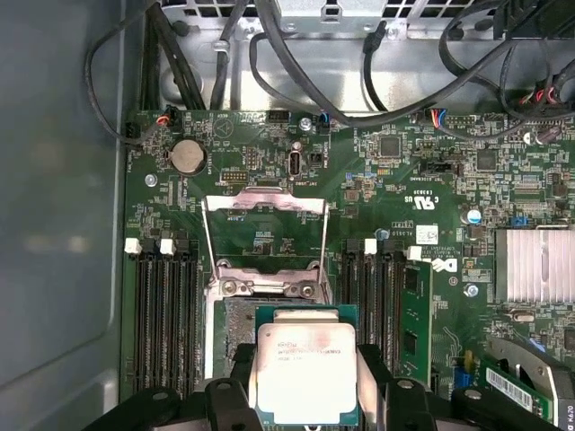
**Question:** The green circuit board at pixel (395,206) is how far from the camera? (in cm) Tell me briefly.
**Answer:** The camera is 21.5 cm from the green circuit board at pixel (395,206).

**Question:** What distance separates the cpu cover at pixel (265,197) from the camera? (in cm) Tell me briefly.
**Answer:** 21.5 cm, roughly.

**Question:** please estimate depth for pixel (294,115)
(in cm) Tell me briefly.
**Answer:** That's 21.9 cm.

**Question:** distance camera pixel (126,374)
(in cm) Tell me briefly.
**Answer:** The depth is 21.5 cm.

**Question:** which of pixel (19,62) and pixel (238,99) does the camera see from farther away
Tell me briefly.
**Answer:** Pixel (238,99) is farther.

